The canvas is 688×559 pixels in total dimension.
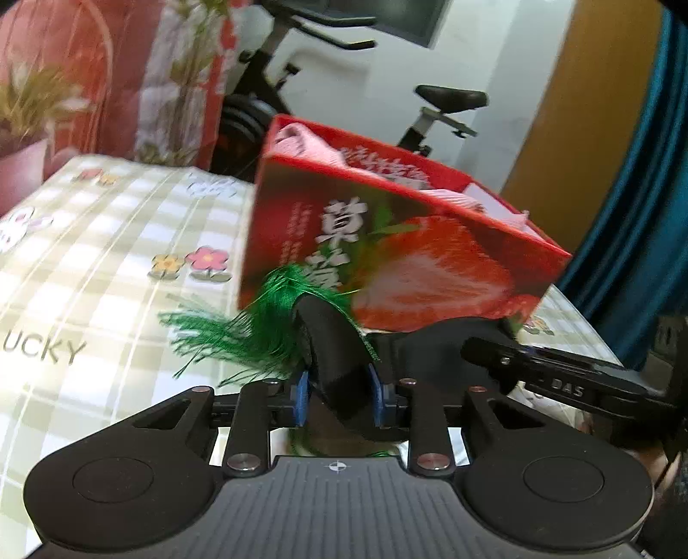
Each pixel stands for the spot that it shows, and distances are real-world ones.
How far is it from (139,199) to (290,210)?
27.4 centimetres

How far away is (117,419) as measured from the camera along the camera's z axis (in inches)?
5.85

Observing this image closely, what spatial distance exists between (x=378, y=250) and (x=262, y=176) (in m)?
0.100

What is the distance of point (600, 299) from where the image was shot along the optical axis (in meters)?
0.719

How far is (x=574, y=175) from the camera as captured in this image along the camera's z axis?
2.147 ft

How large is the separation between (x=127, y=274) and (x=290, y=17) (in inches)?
39.51

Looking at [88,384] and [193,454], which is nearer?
[193,454]

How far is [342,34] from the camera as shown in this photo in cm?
100.5

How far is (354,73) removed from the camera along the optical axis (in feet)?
3.599

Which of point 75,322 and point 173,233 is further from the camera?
point 173,233

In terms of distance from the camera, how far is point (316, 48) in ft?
3.434

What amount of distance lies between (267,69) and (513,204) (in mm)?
917

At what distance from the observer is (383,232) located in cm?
22.9

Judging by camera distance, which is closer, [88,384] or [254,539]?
[254,539]

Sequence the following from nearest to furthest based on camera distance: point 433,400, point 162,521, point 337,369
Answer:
point 162,521 < point 433,400 < point 337,369

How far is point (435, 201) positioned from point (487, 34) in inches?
52.94

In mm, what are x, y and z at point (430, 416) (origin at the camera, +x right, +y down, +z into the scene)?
(25, 34, 81)

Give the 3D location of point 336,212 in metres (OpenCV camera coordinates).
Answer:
(-0.001, -0.054, 0.214)

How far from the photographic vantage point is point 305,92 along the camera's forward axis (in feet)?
3.786

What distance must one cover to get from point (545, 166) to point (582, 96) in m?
0.240

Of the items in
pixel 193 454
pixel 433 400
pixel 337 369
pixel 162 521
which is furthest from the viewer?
pixel 337 369

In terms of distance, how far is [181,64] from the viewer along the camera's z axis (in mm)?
566

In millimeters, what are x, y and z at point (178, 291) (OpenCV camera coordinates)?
(-138, 0, 251)
